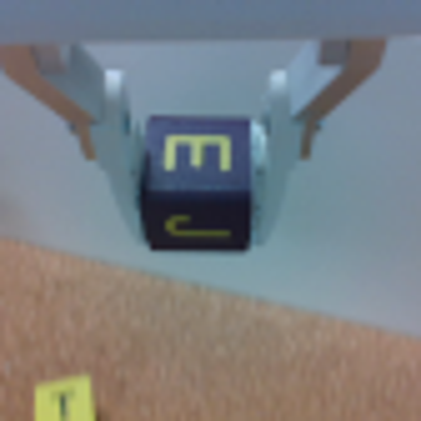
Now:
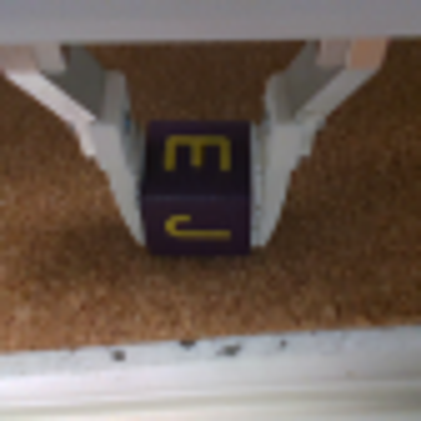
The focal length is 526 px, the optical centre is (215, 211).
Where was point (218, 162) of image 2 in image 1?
moved
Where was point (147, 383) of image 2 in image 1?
out of view
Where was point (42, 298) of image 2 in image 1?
out of view
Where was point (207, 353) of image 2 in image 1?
out of view
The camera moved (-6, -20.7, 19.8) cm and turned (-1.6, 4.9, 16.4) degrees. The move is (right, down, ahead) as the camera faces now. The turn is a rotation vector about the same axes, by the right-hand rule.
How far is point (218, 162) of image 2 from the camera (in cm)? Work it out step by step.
Match in image 1: it moved, so can't triangulate
Depth ≈ 18.3 cm
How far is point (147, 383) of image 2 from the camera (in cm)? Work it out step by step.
Match in image 1: out of view, so can't triangulate
Depth ≈ 16.1 cm
